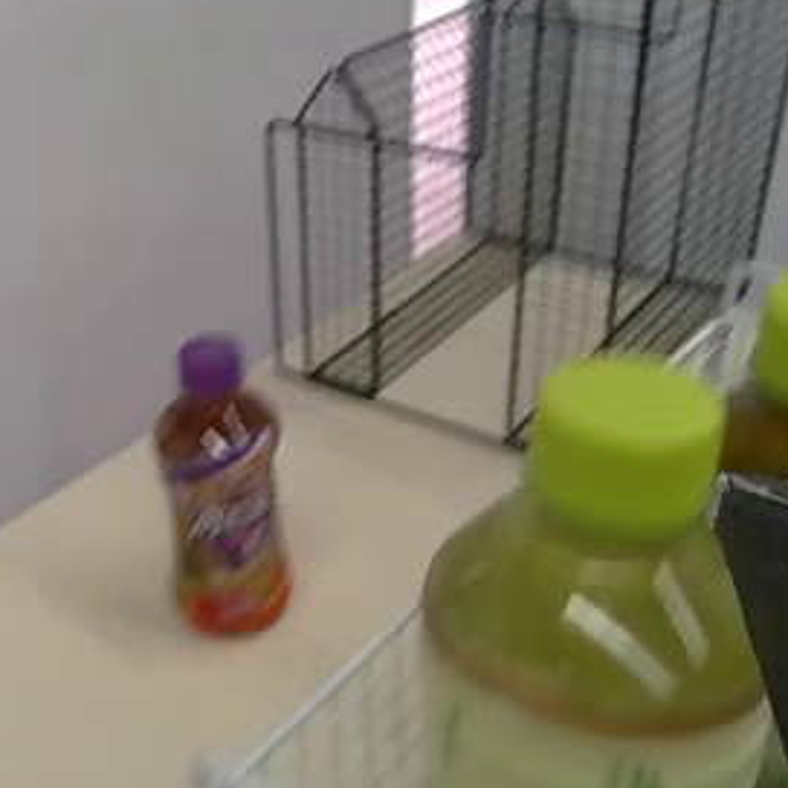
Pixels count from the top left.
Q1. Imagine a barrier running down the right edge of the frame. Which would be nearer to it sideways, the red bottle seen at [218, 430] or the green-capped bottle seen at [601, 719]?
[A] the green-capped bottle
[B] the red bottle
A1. A

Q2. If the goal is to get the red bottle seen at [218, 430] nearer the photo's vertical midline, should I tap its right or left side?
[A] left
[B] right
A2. A

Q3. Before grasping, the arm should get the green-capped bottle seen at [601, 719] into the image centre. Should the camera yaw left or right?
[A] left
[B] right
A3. B

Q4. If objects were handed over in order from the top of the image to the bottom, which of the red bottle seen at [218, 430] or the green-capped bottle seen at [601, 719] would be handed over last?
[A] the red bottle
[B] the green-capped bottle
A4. B

